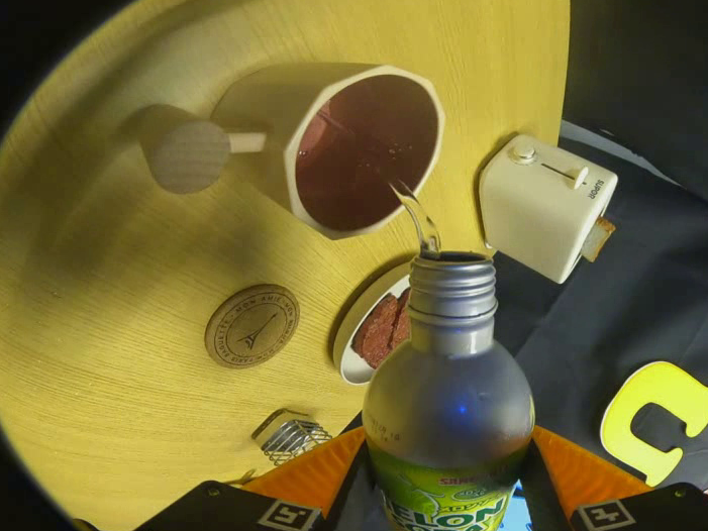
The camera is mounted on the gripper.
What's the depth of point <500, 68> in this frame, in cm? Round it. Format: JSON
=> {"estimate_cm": 30}
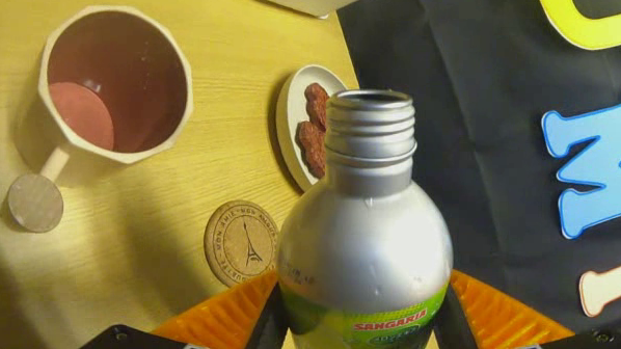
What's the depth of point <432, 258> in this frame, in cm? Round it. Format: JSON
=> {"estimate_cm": 10}
